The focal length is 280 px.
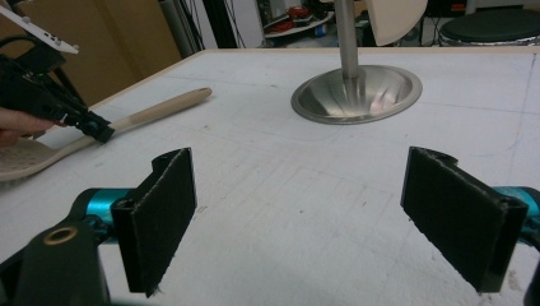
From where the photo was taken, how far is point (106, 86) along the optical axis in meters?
1.761

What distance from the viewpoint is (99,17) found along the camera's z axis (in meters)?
1.653

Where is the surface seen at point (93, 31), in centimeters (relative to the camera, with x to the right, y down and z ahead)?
(-105.5, -72.5, 164.3)

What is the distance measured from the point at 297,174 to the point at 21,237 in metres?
0.264

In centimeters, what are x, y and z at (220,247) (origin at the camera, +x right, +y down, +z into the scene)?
(-3.4, 6.7, 19.3)

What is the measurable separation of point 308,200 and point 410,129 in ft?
0.390

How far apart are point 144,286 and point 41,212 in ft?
0.987

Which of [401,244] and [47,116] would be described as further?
[47,116]

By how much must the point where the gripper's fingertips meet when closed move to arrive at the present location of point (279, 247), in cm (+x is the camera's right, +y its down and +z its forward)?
(-0.3, 5.6, 7.0)

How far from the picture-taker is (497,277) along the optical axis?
2.58 inches

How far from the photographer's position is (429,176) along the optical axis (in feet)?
0.279

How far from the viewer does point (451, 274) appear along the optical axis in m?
0.144

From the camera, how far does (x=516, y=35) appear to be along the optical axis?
2.703 ft

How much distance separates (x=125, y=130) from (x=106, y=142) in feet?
0.098

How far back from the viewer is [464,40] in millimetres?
900

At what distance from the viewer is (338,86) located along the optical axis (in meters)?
0.327

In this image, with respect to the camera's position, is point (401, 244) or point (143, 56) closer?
point (401, 244)

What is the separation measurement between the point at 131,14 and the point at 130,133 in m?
1.773

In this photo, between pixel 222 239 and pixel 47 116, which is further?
pixel 47 116

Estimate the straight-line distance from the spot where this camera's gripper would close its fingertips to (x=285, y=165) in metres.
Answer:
0.137

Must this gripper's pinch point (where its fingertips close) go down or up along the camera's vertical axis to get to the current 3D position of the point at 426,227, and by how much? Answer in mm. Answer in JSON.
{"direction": "down", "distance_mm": 18}

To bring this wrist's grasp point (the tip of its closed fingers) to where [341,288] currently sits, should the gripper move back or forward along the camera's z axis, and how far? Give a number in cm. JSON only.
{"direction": "forward", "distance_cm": 3.9}

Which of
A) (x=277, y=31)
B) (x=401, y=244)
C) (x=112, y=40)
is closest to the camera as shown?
(x=401, y=244)

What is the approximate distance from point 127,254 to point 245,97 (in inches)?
13.56

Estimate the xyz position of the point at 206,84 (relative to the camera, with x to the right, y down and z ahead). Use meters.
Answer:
(-0.108, -0.116, 0.475)

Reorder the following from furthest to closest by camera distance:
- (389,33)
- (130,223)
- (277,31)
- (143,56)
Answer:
(277,31)
(143,56)
(389,33)
(130,223)

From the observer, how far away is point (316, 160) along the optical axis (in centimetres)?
24.5
